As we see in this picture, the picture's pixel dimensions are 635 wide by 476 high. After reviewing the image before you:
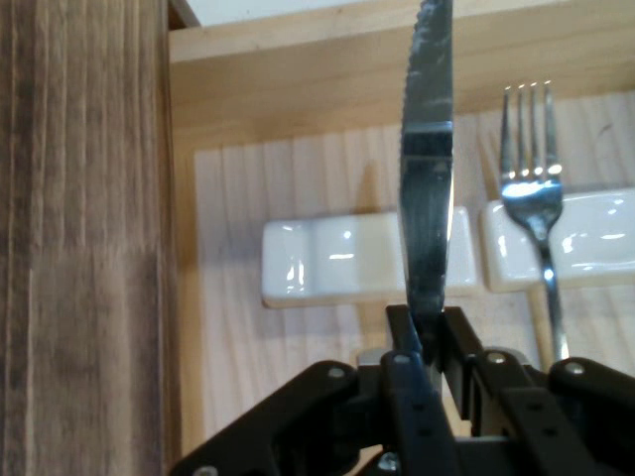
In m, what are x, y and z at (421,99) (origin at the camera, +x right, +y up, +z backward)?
(0.025, 0.033, -0.146)

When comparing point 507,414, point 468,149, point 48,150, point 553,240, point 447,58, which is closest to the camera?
point 507,414

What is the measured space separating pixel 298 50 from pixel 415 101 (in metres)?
0.12

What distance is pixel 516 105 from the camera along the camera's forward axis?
0.982 ft

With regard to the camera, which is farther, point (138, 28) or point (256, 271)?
point (256, 271)

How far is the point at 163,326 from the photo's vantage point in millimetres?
207

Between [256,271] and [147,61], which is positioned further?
[256,271]

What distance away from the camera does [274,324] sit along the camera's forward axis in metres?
0.31

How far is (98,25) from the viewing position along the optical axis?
237 mm

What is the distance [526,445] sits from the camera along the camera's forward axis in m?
0.10

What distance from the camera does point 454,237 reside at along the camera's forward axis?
28.8 cm

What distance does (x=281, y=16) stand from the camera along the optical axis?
0.819 feet

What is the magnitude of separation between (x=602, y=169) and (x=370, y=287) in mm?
131

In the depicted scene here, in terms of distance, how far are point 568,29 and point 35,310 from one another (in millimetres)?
236

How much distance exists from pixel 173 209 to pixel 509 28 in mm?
155

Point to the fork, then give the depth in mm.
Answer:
(531, 189), 283 mm

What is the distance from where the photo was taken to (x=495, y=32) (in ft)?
0.82

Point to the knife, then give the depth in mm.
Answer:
(427,178), 151 mm

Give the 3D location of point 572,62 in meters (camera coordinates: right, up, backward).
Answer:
(0.117, 0.081, -0.279)
